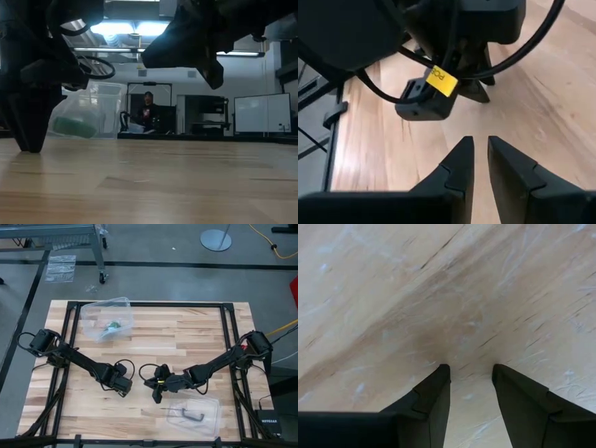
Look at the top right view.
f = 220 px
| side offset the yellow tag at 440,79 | left 1.0 in |
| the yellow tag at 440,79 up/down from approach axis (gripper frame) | up 0.8 in |
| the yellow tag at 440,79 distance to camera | 6.8 in |
